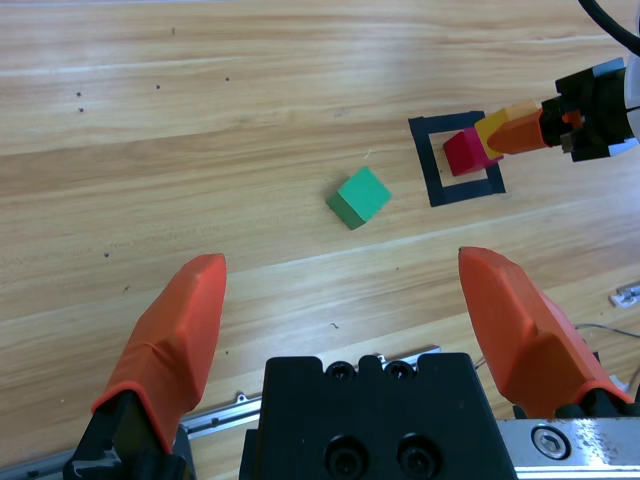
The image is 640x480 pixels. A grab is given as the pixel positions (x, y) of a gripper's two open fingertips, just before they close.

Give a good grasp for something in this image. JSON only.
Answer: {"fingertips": [[327, 166], [383, 235]]}

